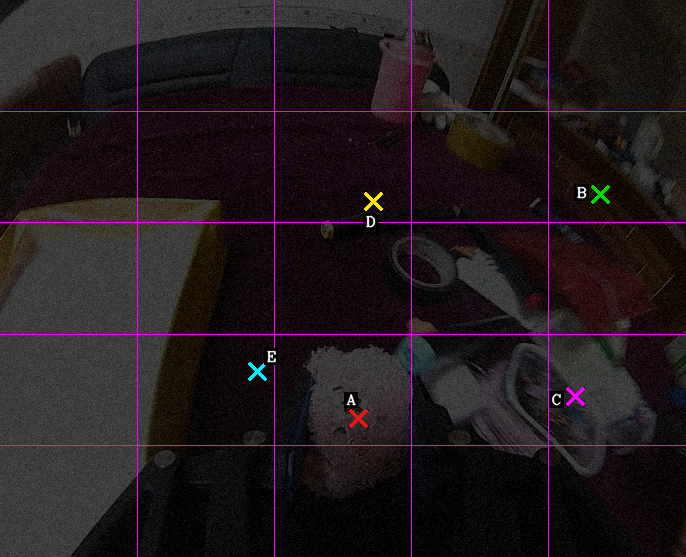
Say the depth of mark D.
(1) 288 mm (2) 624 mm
(1) 288 mm
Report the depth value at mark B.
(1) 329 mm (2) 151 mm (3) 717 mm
(3) 717 mm
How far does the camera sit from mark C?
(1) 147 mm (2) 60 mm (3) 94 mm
(1) 147 mm
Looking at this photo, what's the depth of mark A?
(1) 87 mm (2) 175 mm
(1) 87 mm
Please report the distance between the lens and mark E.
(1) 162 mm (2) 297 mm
(1) 162 mm
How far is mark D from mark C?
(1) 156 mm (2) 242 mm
(2) 242 mm
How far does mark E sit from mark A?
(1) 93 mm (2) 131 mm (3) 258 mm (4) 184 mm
(1) 93 mm
